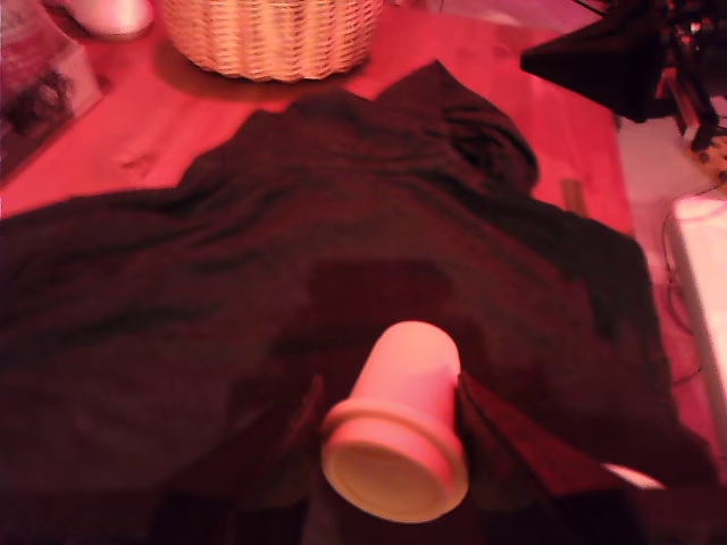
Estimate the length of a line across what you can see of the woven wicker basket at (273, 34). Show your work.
Real size ≈ 19.7 cm
Edges: (172, 41), (369, 41)
Apparent size = 369 - 172 = 197 px
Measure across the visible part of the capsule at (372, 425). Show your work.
Real size ≈ 2.9 cm
Edges: (323, 429), (453, 419)
Apparent size = √((453 - 323)² + (429 - 419)²) = 130 px
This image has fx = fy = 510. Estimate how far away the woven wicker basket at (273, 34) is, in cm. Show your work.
Distance = focal length × real size / apparent size = 510 × 19.7 / 197 = 51.0 cm
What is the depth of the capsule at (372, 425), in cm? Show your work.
Distance = focal length × real size / apparent size = 510 × 2.9 / 130 = 11.4 cm
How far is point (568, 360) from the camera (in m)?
0.333
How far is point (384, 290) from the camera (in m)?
0.350
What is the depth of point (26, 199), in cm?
39.3
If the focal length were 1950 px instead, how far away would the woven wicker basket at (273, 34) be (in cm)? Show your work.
Distance = focal length × real size / apparent size = 1950 × 19.7 / 197 = 195.0 cm
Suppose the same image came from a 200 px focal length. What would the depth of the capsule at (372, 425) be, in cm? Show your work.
Distance = focal length × real size / apparent size = 200 × 2.9 / 130 = 4.5 cm
